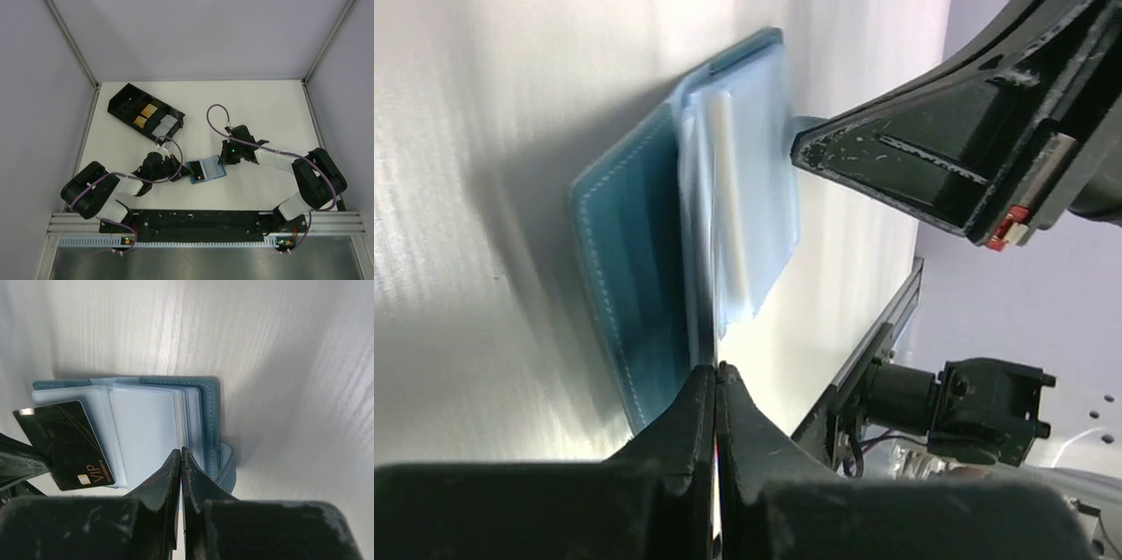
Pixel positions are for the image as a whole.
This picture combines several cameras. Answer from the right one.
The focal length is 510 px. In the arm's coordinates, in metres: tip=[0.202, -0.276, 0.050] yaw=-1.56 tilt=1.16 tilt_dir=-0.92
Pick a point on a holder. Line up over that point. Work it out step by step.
Holder: at (633, 272)
Spot straight below the gripper: (657, 364)
Gap right in the picture ≈ -0.010 m
Gap up in the picture ≈ 0.031 m
Picture right, in the arm's axes = (cos(yaw), sin(yaw)) = (cos(-1.56), sin(-1.56)) = (0.011, -1.000)
Picture up, in the arm's axes = (-sin(yaw), cos(yaw)) = (1.000, 0.011)
Move = gap right × picture right + gap up × picture up = -0.010 × (0.011, -1.000) + 0.031 × (1.000, 0.011) = (0.031, 0.010) m
Target = tip + move = (0.202, -0.276) + (0.031, 0.010) = (0.233, -0.266) m
Length of the move = √(0.031² + 0.010²) = 0.033 m
Already lined up (within 0.02 m)? 0.033 ≥ 0.02, so no
